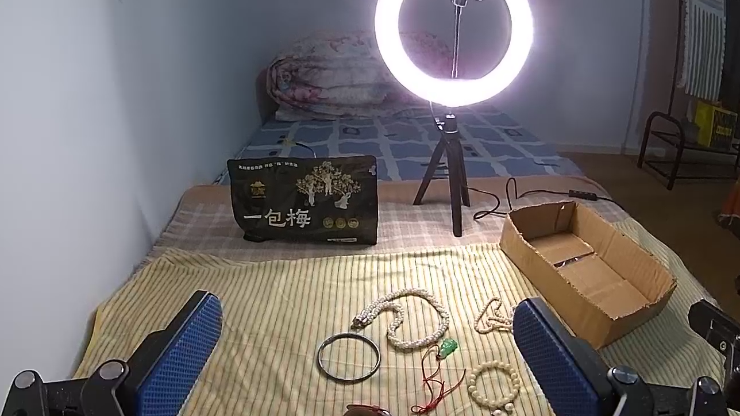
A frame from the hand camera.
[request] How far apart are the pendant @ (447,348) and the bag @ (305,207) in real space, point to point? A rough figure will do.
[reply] Approximately 302 mm.
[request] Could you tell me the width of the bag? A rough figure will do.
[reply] Best guess: 134 mm.
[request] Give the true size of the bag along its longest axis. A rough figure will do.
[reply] Around 236 mm, longest side.
